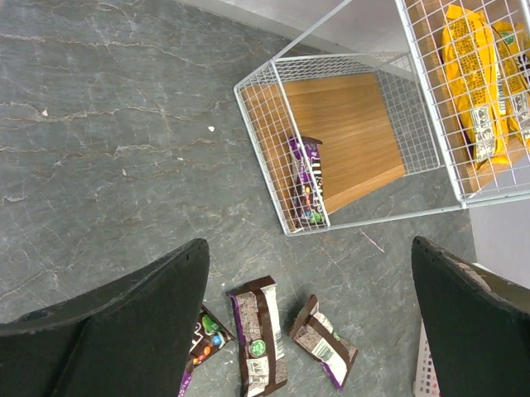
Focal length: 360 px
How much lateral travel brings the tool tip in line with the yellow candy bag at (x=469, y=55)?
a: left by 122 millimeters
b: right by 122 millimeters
b
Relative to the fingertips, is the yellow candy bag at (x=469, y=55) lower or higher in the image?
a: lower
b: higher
b
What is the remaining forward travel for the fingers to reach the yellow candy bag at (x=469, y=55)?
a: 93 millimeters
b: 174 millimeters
b
